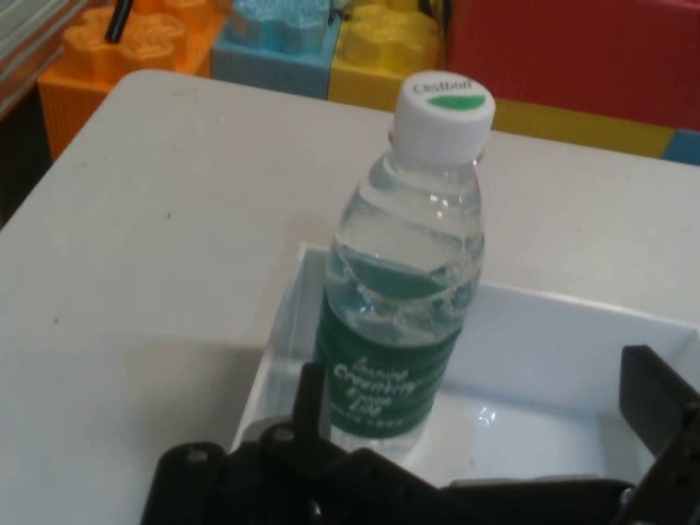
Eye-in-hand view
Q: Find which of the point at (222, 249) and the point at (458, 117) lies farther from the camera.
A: the point at (222, 249)
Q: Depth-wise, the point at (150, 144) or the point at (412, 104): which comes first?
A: the point at (412, 104)
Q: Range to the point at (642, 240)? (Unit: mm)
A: 497 millimetres
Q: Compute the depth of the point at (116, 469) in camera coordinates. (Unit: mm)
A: 302 millimetres
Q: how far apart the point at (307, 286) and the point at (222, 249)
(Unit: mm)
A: 118 millimetres
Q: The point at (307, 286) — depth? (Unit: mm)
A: 323 millimetres
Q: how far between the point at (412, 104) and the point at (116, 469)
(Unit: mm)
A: 212 millimetres
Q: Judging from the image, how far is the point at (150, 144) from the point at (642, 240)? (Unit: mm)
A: 373 millimetres
